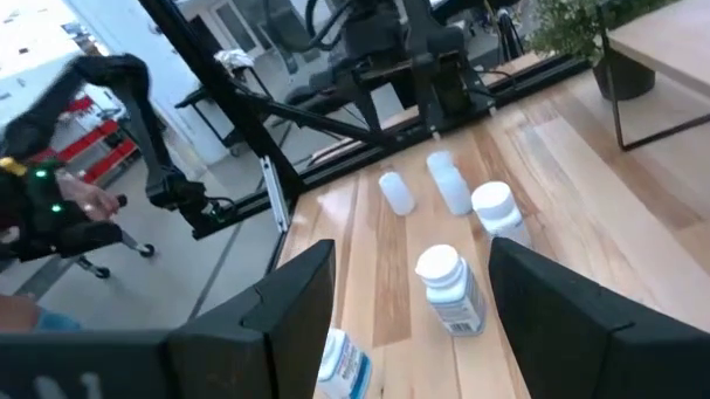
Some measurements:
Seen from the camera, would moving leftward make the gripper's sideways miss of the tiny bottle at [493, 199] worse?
yes

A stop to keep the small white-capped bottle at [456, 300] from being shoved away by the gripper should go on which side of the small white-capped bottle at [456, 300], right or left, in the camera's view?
right

